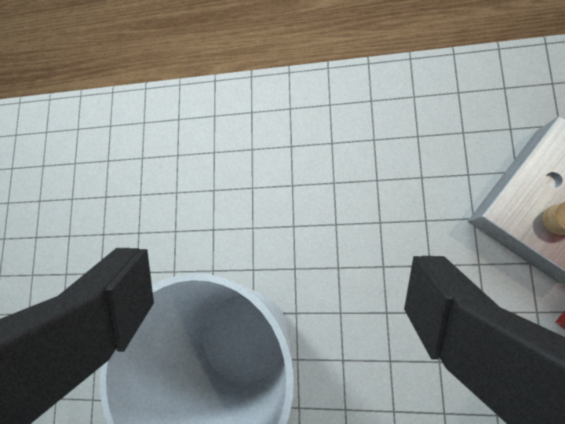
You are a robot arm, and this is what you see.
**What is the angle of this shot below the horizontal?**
77 deg

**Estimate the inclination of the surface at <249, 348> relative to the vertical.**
90 deg

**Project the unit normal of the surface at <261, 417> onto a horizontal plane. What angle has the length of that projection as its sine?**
81 deg

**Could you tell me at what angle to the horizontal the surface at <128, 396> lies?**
81 deg

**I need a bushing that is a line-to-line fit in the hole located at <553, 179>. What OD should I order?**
9 mm

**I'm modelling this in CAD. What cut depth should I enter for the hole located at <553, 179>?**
4 mm

